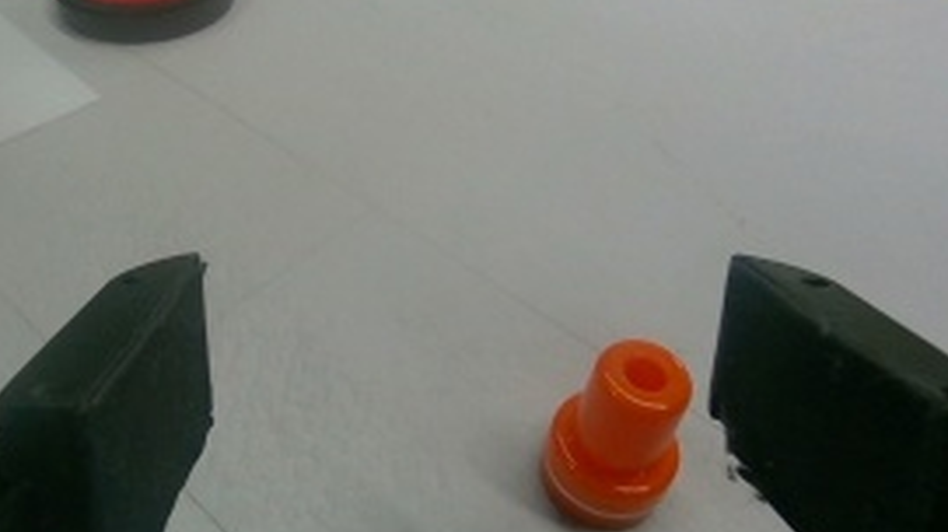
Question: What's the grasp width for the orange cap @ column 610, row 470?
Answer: 24 mm

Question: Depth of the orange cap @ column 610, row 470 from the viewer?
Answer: 148 mm

